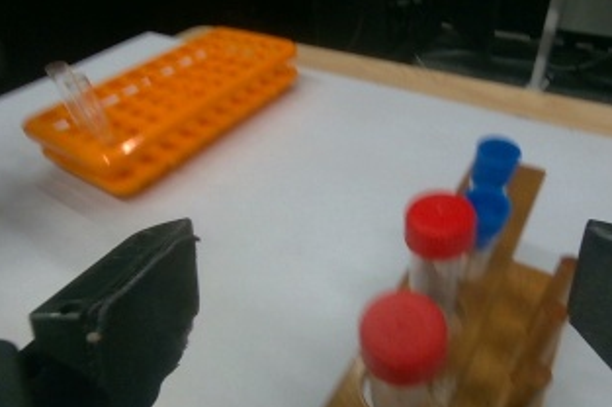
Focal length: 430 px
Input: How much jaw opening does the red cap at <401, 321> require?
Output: I'd estimate 0.020 m.
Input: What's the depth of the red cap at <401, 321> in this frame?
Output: I'd estimate 0.099 m.
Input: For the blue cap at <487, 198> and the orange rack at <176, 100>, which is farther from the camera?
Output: The orange rack, by depth.
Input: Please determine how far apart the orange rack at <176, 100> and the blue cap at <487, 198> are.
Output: Approximately 0.313 m.
